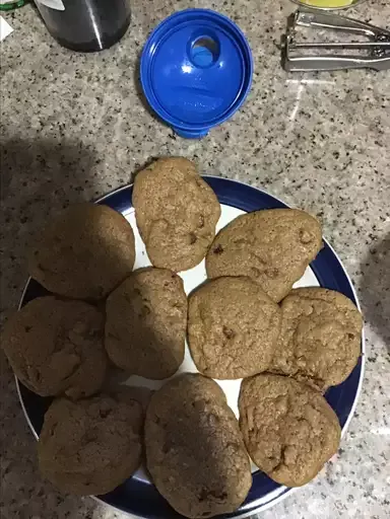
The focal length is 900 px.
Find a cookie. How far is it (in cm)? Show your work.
Location: (266, 248)
Edge pixels: (206, 261), (321, 237)
Span in the image = √((321 − 206)² + (261 − 237)²) = 117 px
Actual span ≈ 8.3 cm
Distance from the camera = focal length × actual span ÷ span in the image = 900 × 8.3 ÷ 117 = 63.8 cm
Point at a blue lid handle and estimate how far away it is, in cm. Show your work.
Location: (191, 133)
Edge pixels: (174, 131), (207, 134)
Span in the image = √((207 − 174)² + (134 − 131)²) = 33 px
Actual span ≈ 2.6 cm
Distance from the camera = focal length × actual span ÷ span in the image = 900 × 2.6 ÷ 33 = 70.9 cm
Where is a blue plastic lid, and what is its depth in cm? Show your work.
Location: (196, 70)
Edge pixels: (187, 137), (204, 9)
Span in the image = √((204 − 187)² + (137 − 9)²) = 129 px
Actual span ≈ 9.9 cm
Distance from the camera = focal length × actual span ÷ span in the image = 900 × 9.9 ÷ 129 = 69.1 cm
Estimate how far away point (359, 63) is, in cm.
69.1
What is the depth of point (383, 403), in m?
0.663
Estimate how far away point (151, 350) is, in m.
0.618
